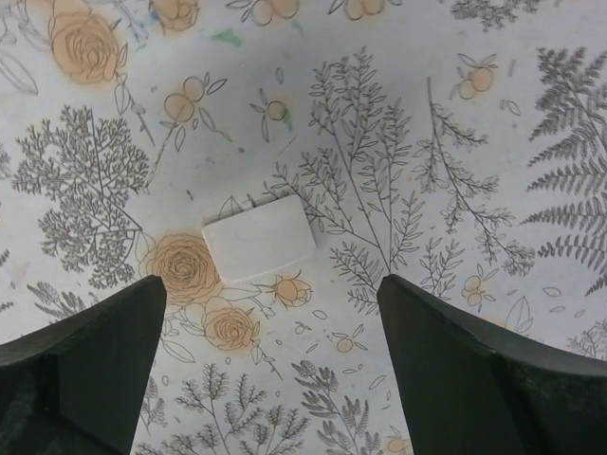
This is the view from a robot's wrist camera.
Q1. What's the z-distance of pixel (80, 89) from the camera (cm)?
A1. Approximately 16.4 cm.

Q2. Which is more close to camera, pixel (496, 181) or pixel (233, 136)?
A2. It's pixel (233, 136).

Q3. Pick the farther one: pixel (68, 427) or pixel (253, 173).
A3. Pixel (253, 173) is the farther one.

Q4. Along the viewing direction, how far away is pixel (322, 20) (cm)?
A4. I'd estimate 17.1 cm.

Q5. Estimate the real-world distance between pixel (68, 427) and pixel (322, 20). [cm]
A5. Best guess: 16.6 cm.

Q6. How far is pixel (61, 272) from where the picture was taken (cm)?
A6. 19.0 cm.

